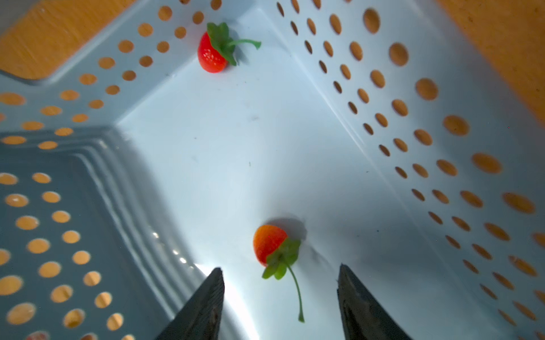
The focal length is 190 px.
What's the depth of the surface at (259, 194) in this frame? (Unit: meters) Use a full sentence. From the viewpoint of this photo, the surface at (259, 194) is 0.144 meters away.
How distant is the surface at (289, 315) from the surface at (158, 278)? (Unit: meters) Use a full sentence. A string stretched from the surface at (158, 278) to the surface at (289, 315) would measure 0.102 meters.
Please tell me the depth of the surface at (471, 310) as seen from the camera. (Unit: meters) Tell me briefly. The surface at (471, 310) is at a depth of 0.124 meters.
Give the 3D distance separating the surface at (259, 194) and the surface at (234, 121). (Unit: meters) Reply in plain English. Straight-line distance, the surface at (259, 194) to the surface at (234, 121): 0.056 meters.
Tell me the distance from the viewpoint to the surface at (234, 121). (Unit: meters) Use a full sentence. The camera sees the surface at (234, 121) at a depth of 0.148 meters.
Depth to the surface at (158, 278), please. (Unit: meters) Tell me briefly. The depth of the surface at (158, 278) is 0.146 meters.
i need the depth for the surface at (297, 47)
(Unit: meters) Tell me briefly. The scene depth at the surface at (297, 47) is 0.135 meters.
